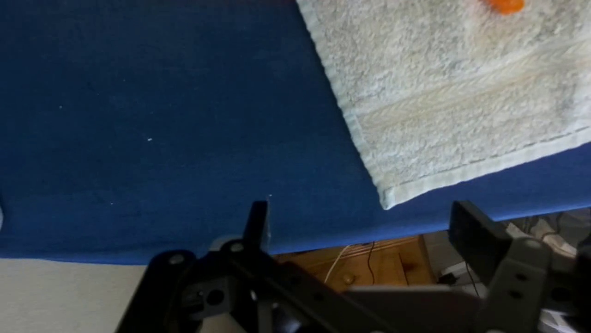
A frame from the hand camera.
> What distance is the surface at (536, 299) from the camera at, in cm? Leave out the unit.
8.3
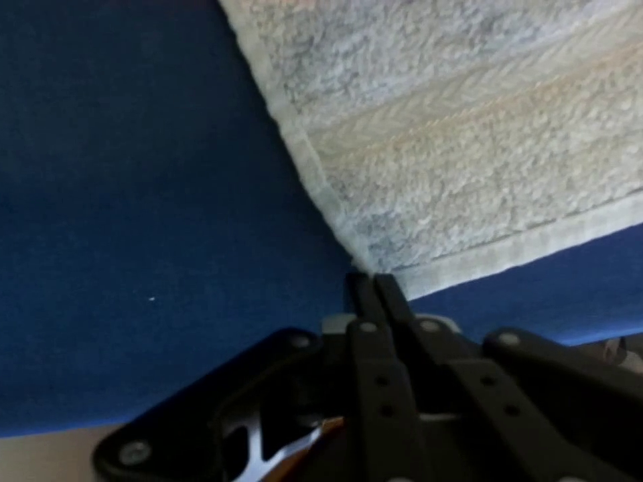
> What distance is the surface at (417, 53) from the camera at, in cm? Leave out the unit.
14.7
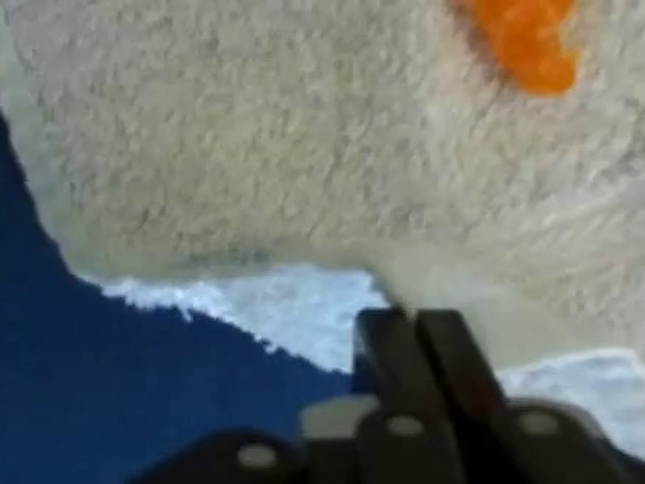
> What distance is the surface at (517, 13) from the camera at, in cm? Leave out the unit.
20.0
